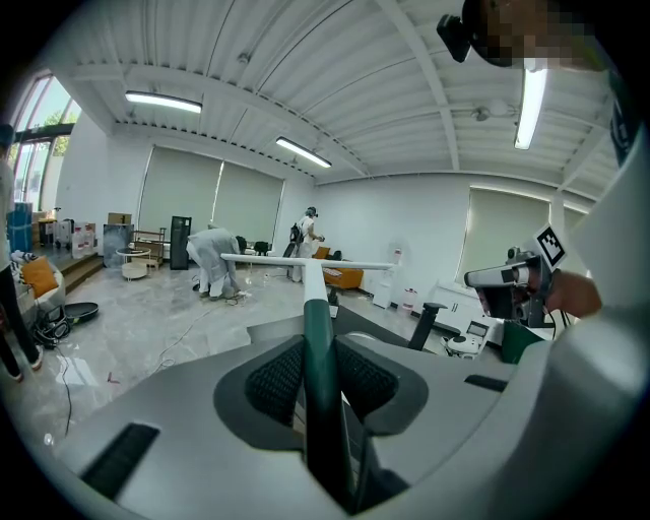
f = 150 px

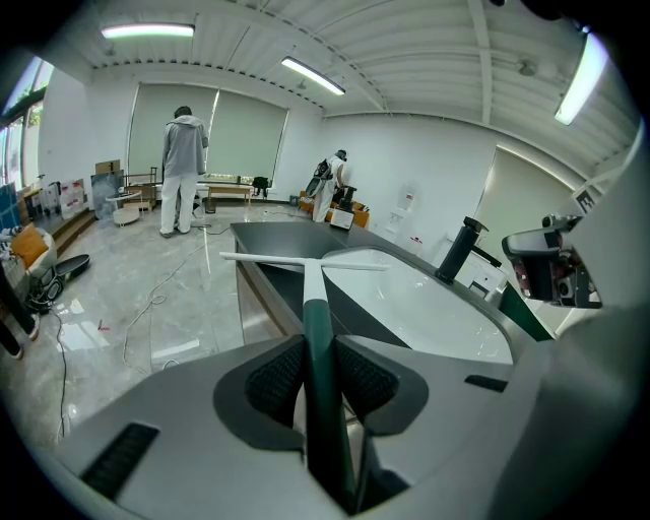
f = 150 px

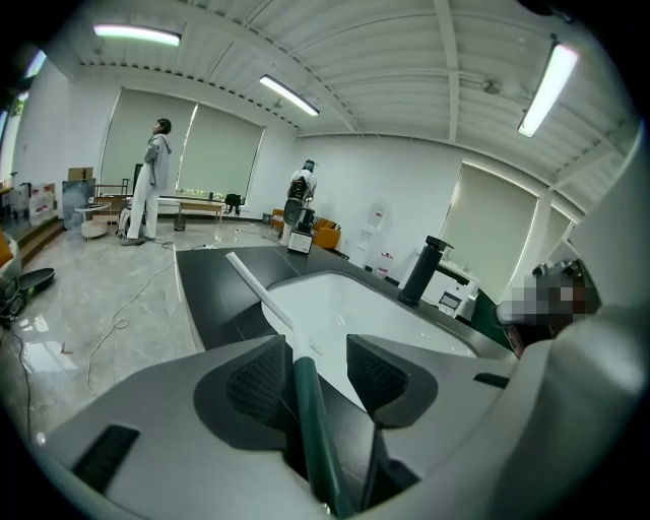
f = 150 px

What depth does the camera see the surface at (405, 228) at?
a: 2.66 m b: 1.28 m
a
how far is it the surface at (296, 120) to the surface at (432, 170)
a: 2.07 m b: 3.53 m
b
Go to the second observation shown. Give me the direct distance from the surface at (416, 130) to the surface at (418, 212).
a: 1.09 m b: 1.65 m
b
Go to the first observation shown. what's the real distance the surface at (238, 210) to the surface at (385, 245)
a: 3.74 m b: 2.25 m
a
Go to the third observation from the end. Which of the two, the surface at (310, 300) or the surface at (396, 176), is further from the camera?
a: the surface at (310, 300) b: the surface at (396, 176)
b
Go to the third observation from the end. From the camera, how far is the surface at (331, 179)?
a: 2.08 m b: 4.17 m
b
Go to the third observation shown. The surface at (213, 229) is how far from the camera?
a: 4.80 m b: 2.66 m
b
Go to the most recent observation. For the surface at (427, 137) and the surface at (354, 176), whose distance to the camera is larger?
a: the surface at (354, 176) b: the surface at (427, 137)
a
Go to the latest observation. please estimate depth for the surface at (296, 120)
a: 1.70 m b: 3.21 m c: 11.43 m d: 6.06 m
b
